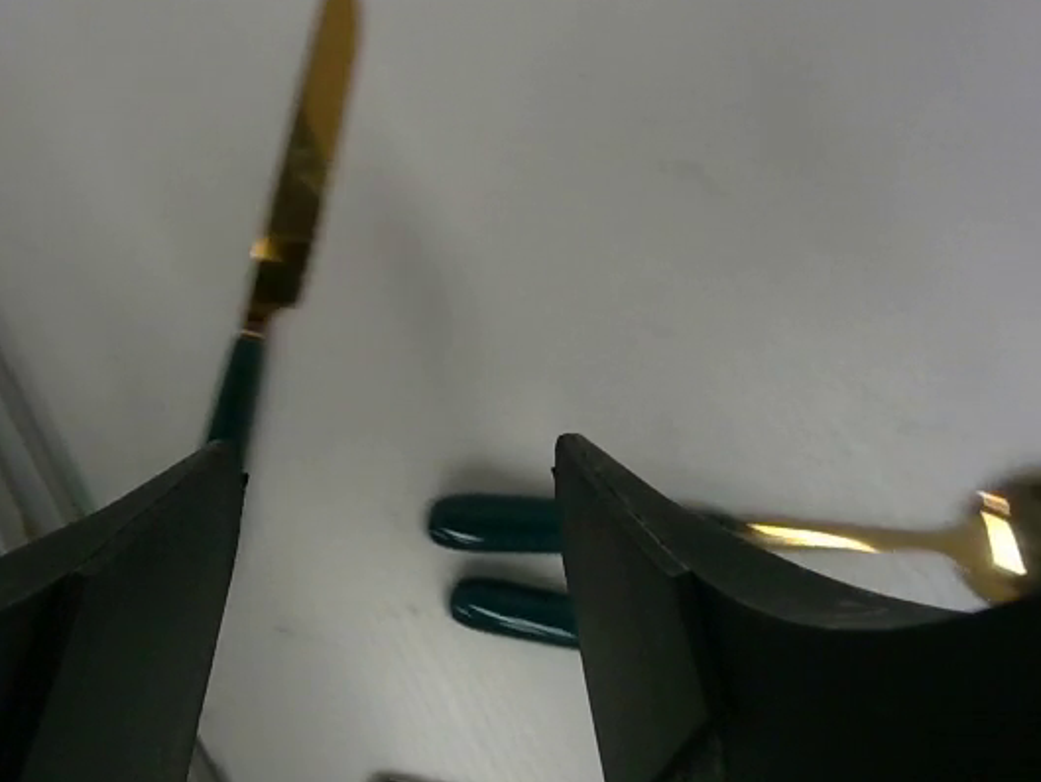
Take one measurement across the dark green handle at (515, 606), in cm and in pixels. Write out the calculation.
Physical span ≈ 1.5 cm
Opposite edges: (510, 637), (520, 585)
Span in pixels = sqrt((520 - 510)^2 + (637 - 585)^2) = 53 px
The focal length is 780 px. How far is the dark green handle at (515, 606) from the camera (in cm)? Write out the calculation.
Distance = focal length * physical span / span in pixels = 780 * 1.5 / 53 = 22.1 cm
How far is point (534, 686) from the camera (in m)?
0.226
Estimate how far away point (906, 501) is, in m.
0.205
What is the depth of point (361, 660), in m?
0.236
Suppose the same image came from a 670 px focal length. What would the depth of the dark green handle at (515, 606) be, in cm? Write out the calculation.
Distance = focal length * physical span / span in pixels = 670 * 1.5 / 53 = 19.0 cm
